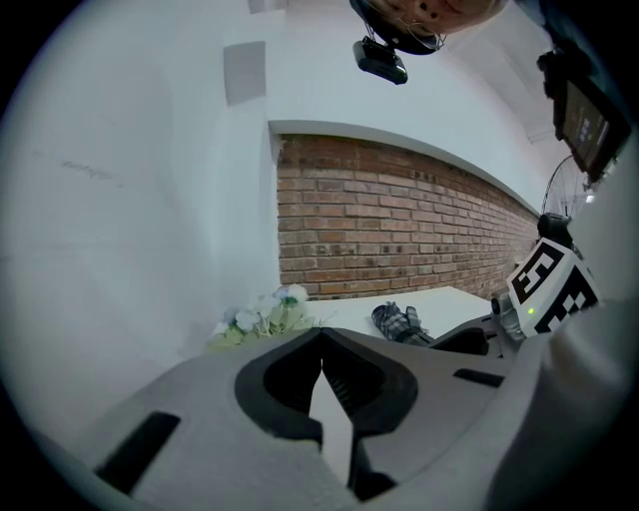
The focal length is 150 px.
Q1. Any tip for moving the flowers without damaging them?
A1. Grip low by the stems, gently; don't squeeze the petals.

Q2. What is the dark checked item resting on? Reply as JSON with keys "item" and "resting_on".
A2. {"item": "dark checked item", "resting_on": "white surface"}

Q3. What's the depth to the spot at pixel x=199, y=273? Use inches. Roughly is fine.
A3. 13 inches.

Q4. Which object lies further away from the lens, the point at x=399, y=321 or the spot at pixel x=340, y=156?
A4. The spot at pixel x=340, y=156.

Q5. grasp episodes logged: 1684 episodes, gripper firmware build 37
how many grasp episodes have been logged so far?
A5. 1684 episodes

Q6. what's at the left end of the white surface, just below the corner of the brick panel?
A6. pale blue and white flowers

